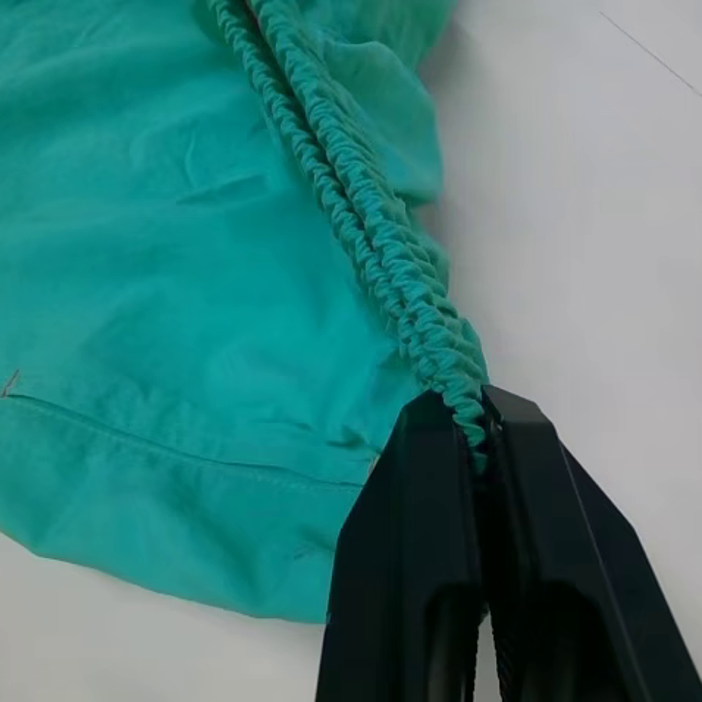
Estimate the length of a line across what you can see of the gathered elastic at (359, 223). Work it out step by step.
Physical size ≈ 1.3 cm
Edge pixels: (336, 237), (402, 201)
Size in the image = √((402 - 336)² + (237 - 201)²) = 75 px
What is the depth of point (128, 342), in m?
0.160
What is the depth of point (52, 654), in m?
0.156
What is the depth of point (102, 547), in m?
0.149
